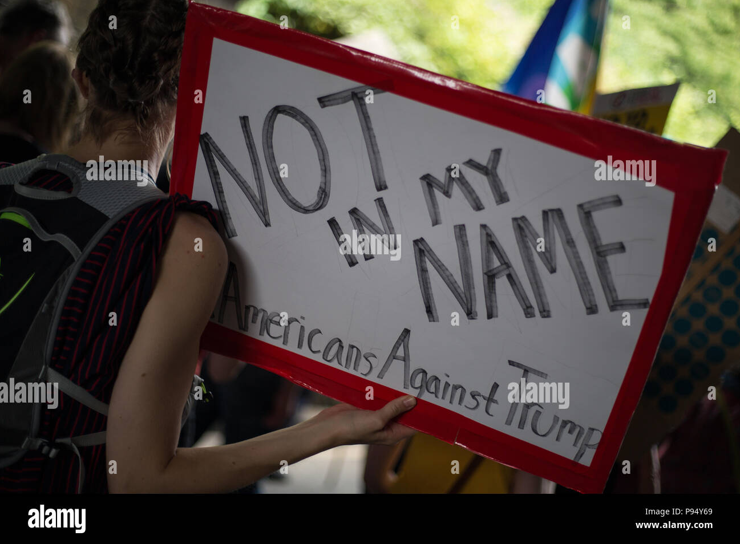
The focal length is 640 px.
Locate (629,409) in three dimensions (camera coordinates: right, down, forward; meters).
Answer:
(0.49, 0.26, 1.21)

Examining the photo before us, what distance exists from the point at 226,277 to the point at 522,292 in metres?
0.64

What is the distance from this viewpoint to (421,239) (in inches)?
49.7

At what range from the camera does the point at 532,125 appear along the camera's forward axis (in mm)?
1154

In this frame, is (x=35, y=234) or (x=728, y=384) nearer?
(x=35, y=234)

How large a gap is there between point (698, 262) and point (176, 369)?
1.43m

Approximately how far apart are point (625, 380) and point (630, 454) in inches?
30.8

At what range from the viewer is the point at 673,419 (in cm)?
180

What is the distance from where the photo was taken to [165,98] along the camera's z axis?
132 cm

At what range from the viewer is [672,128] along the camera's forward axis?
37.0 feet

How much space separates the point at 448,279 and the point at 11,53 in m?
2.40

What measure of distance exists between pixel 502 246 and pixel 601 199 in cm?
19

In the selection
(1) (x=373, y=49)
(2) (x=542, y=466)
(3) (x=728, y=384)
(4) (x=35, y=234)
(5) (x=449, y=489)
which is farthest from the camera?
(1) (x=373, y=49)

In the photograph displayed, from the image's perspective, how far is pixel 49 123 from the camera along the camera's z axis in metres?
2.23

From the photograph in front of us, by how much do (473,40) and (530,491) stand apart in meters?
9.71

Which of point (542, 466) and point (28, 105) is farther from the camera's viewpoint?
point (28, 105)

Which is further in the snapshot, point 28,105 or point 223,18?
point 28,105

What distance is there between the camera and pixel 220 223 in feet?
4.50

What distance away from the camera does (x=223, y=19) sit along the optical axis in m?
1.28

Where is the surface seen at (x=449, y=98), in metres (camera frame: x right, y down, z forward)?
(0.15, -0.32, 1.19)

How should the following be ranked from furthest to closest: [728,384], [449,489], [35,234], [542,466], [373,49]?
1. [373,49]
2. [728,384]
3. [449,489]
4. [542,466]
5. [35,234]

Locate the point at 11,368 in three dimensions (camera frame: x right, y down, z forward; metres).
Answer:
(-0.60, 0.16, 1.07)

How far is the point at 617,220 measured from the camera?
113 cm
